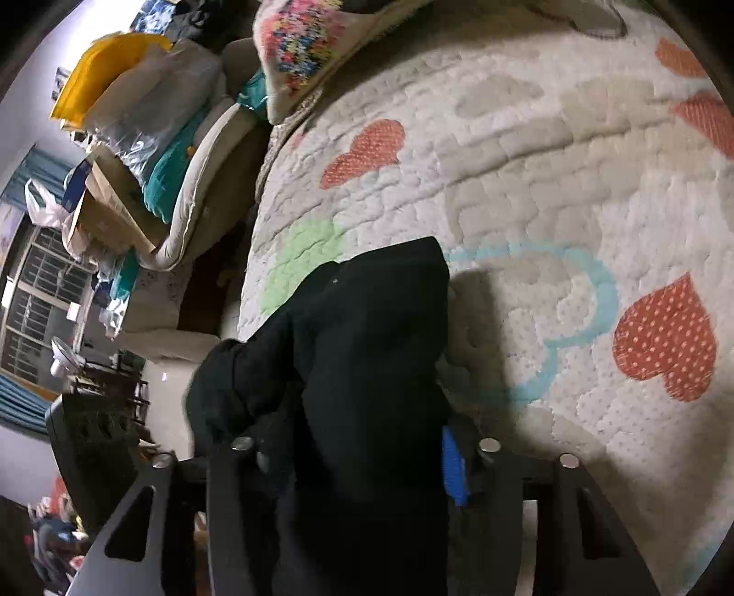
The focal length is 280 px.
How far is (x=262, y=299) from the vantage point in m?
0.256

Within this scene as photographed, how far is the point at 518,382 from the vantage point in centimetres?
11.3

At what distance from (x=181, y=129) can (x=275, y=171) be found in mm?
357

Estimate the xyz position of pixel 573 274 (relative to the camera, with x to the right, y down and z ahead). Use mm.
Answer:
(100, -19, 106)

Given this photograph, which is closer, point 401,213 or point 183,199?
point 401,213

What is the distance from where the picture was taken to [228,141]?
1.176 ft

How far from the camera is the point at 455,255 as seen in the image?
0.149 meters

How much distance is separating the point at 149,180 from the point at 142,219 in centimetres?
16.4

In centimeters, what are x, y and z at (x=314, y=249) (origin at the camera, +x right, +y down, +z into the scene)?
(-3.9, -5.3, 22.3)

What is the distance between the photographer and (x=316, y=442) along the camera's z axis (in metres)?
0.094

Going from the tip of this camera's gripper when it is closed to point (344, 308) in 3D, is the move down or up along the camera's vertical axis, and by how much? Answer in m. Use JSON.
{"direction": "up", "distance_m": 0.039}

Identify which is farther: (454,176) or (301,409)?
(454,176)

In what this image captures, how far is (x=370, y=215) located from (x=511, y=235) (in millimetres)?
102

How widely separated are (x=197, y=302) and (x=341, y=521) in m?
1.198

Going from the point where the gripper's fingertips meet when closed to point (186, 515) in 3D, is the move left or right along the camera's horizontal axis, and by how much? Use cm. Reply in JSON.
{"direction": "left", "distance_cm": 5.1}

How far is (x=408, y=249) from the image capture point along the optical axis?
131 mm

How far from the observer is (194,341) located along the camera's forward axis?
1.024m

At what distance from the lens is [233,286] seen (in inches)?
44.63

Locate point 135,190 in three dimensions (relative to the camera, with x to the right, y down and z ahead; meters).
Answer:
(-0.609, -0.333, 0.514)

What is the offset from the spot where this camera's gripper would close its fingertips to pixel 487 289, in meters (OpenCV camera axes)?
(0.062, -0.049, 0.005)

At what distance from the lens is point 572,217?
109 mm

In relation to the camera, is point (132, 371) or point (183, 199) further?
point (132, 371)

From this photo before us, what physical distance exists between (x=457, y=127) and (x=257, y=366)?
20.6 cm

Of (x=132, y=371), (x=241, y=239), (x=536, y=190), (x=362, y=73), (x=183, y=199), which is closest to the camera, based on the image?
(x=536, y=190)

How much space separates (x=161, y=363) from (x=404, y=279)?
217.8 centimetres

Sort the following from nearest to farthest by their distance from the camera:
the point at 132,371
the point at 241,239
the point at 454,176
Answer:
the point at 454,176, the point at 241,239, the point at 132,371

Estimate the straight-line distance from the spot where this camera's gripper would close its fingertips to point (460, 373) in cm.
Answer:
4.8
